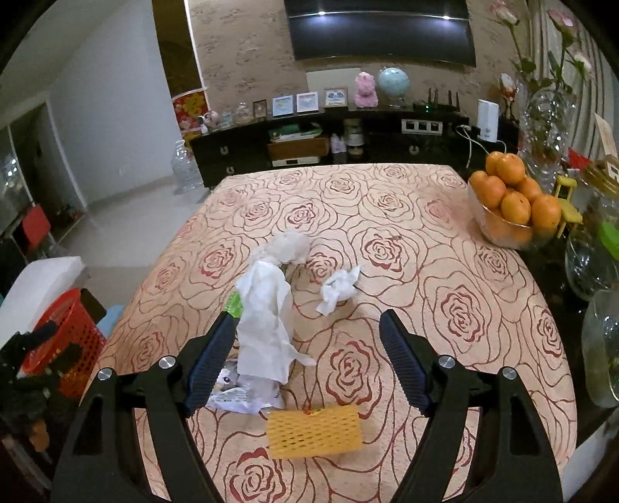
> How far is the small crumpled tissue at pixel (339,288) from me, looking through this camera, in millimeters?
The distance between the lens and the small crumpled tissue at pixel (339,288) is 257 millimeters.
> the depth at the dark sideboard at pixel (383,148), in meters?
The z-distance from the camera to the dark sideboard at pixel (383,148) is 1.136 meters.
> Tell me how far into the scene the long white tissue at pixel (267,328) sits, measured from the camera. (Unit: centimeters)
Seen from the camera, the long white tissue at pixel (267,328) lies at a depth of 19.5 centimeters.
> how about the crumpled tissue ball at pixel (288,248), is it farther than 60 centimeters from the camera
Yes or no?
no
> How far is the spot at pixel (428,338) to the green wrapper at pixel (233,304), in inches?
The green wrapper at pixel (233,304) lies at a distance from the spot at pixel (428,338) of about 8.5 inches.
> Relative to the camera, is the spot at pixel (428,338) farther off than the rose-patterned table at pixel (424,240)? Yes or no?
no
